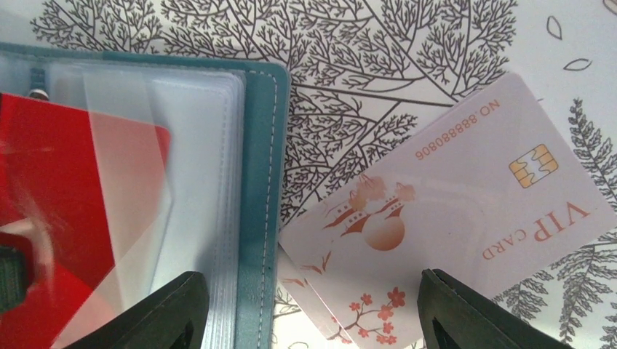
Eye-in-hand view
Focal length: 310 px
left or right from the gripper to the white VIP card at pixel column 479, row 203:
right
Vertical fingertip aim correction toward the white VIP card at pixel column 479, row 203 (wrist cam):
up
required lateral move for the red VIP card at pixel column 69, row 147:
left
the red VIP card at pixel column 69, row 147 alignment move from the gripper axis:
left 68 millimeters, up 43 millimeters
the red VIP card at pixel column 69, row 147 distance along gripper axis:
7 millimeters
